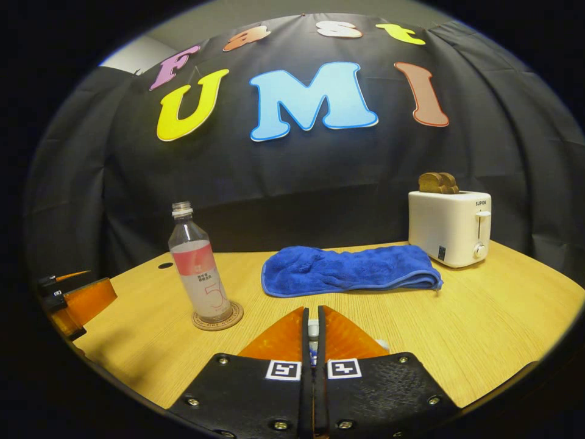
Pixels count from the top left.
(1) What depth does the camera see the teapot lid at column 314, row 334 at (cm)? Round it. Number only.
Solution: 10
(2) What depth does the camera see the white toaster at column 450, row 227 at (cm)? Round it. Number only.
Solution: 28
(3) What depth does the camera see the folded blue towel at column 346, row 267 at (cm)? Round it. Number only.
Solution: 34
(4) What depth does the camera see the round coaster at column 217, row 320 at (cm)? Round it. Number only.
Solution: 23
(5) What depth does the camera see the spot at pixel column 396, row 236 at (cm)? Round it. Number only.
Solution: 52
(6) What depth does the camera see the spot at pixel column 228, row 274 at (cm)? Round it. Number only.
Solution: 44
